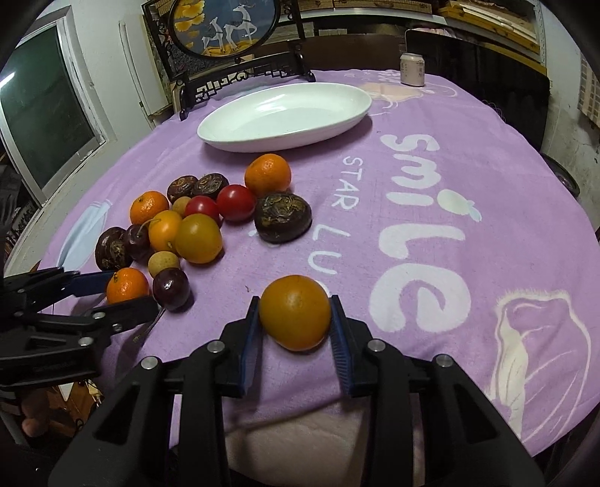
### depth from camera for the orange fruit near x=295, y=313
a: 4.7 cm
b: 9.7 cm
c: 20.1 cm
b

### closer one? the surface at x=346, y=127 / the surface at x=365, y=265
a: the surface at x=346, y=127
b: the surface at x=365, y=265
b

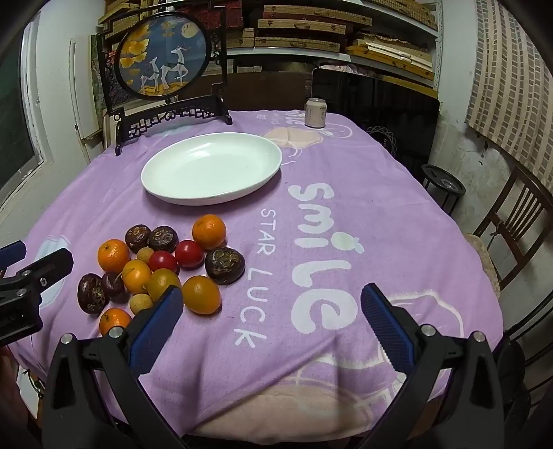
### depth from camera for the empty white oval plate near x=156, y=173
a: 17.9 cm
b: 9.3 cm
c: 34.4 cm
c

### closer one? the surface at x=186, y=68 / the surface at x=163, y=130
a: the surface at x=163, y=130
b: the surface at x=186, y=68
b

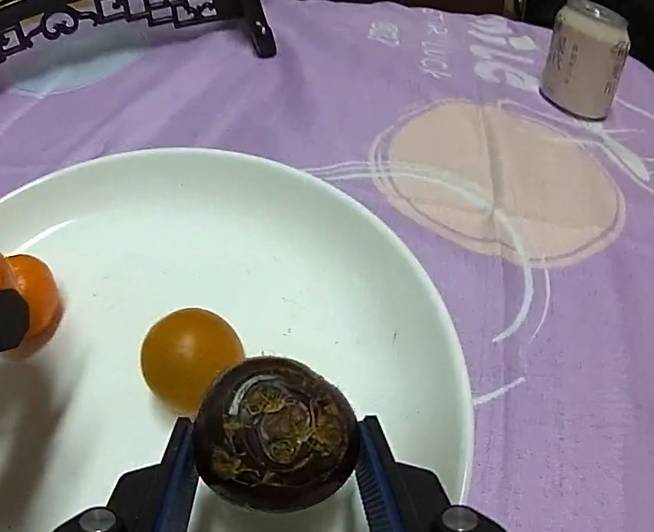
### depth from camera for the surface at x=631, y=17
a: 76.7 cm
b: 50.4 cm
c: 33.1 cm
a

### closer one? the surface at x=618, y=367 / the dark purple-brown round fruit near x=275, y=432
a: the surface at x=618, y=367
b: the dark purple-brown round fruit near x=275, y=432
b

